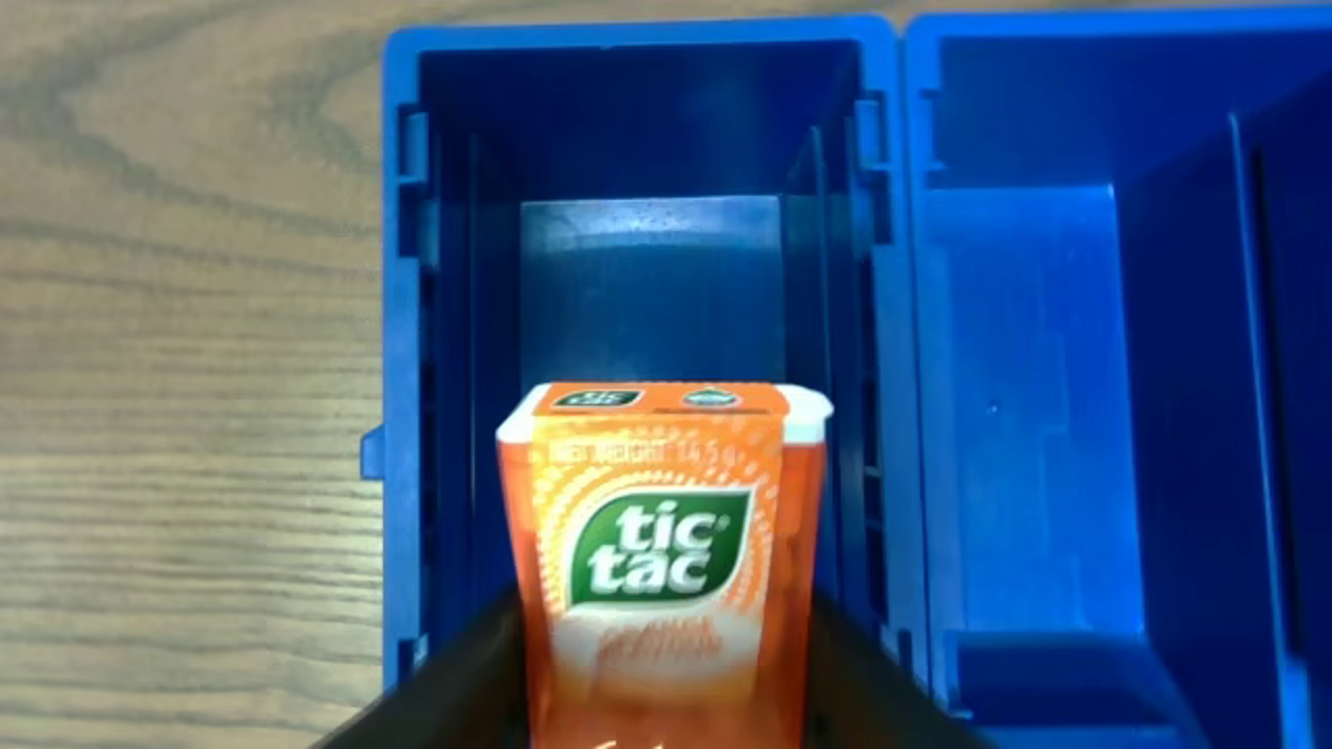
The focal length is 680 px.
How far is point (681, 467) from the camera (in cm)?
7.7
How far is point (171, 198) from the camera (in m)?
0.209
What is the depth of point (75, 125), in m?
0.211
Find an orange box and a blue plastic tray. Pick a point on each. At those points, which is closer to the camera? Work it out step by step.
Orange box: pixel (662, 471), depth ≈ 7.7 cm
Blue plastic tray: pixel (987, 238), depth ≈ 20.7 cm
Depths: 7.7 < 20.7
Closer to the camera: orange box
